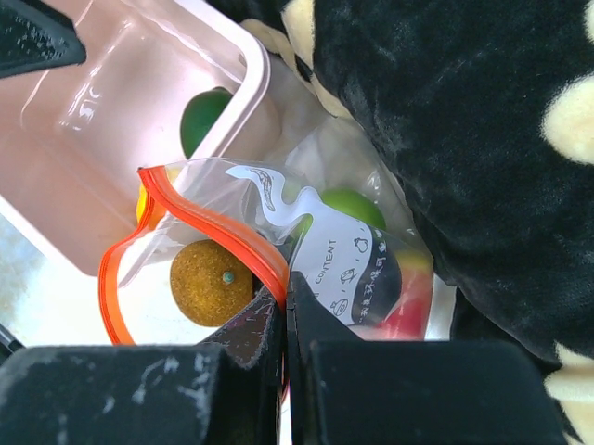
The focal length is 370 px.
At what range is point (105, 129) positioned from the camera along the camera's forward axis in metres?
0.423

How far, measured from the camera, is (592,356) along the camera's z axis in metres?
0.180

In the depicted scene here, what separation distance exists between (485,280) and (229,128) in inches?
7.33

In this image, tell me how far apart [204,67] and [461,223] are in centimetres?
32.2

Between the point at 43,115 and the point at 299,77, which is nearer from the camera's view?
the point at 299,77

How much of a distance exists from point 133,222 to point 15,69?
9.80 inches

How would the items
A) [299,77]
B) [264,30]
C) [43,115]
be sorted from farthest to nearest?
1. [43,115]
2. [299,77]
3. [264,30]

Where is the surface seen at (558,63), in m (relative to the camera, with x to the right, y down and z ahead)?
(0.112, -0.070, 0.155)

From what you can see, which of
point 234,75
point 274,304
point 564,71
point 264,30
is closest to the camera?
point 274,304

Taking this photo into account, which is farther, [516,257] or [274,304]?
[516,257]

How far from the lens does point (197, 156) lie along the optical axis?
24.2cm

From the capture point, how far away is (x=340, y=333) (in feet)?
0.273

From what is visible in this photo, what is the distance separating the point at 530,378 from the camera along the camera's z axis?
3.2cm

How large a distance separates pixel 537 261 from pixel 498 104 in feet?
0.271

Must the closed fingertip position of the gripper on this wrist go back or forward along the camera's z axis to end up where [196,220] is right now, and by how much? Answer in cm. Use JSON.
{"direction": "back", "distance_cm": 2.2}

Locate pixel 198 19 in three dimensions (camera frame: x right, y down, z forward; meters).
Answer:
(-0.070, -0.146, 0.255)

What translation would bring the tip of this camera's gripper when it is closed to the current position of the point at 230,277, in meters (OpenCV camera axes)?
(-0.038, 0.013, 0.083)

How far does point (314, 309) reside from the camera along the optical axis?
0.326 feet

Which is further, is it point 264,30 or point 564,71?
point 264,30

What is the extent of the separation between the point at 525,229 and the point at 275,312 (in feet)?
0.508

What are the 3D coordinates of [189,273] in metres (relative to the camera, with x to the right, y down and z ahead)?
(-0.070, 0.032, 0.237)

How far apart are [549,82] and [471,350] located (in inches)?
6.82

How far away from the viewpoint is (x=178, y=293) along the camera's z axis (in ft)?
0.786

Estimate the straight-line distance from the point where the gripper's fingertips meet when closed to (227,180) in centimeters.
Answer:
5.5

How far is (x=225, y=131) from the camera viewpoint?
9.36 inches

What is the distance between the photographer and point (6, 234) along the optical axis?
45.4 cm

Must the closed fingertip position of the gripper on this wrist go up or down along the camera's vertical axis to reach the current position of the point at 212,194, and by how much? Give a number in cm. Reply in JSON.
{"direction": "up", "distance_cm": 3.4}
